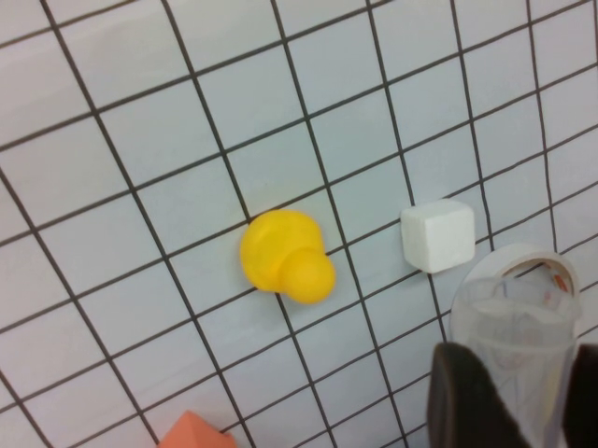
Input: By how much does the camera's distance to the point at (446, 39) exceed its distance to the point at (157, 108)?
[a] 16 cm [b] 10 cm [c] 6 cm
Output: [c]
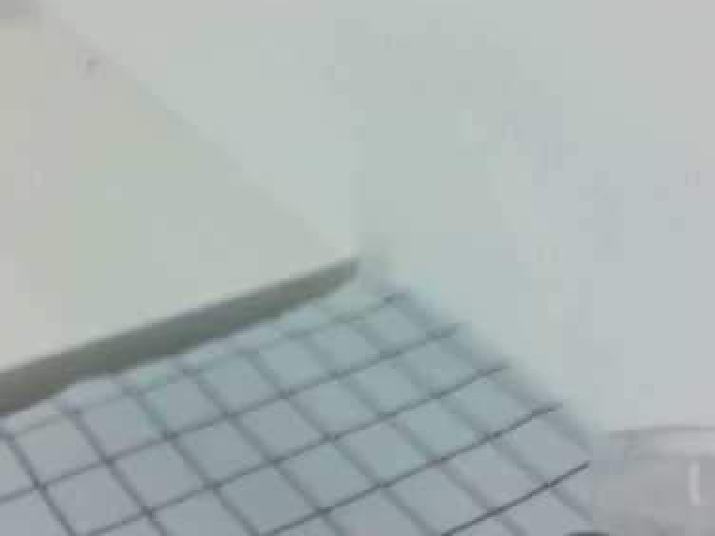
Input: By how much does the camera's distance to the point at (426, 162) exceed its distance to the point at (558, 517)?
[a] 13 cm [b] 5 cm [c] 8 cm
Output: [a]
